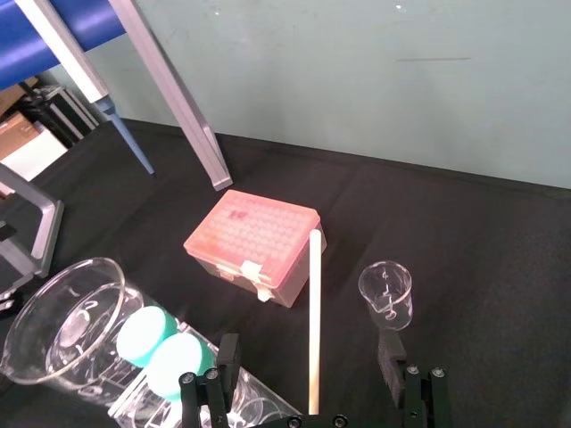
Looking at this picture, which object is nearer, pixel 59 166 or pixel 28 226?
pixel 28 226

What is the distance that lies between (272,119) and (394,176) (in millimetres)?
588

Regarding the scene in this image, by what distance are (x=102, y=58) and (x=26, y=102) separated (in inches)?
22.23

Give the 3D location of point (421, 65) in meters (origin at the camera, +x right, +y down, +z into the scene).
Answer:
(0.227, -0.264, 0.597)

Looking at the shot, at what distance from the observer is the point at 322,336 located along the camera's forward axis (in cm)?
30.6

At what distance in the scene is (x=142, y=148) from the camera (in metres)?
0.64

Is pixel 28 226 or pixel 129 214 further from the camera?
pixel 28 226

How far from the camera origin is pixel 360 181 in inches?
16.23

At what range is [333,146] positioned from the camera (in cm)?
88.1

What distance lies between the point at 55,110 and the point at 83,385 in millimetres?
1495

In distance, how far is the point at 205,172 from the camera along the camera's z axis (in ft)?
1.72

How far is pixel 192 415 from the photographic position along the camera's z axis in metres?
0.14

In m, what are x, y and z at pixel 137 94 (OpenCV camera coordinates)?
(-0.533, -0.444, 1.232)

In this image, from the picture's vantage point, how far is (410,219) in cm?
35.6

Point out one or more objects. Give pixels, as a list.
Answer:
- thermometer (312,312)

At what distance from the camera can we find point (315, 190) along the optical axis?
0.43 m

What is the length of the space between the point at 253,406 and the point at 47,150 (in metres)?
1.65

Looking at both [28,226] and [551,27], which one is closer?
[551,27]
